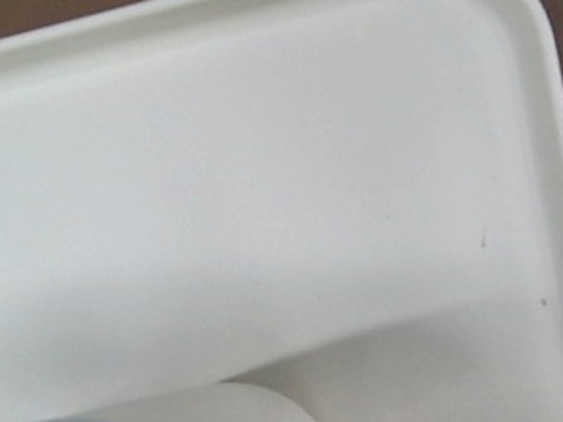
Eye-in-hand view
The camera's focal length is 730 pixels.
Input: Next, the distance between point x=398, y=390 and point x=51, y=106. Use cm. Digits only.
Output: 12.3
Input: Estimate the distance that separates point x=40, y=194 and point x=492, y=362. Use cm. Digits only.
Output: 13.2
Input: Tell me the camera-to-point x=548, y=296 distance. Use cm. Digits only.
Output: 17.8
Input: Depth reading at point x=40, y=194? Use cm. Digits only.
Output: 21.5
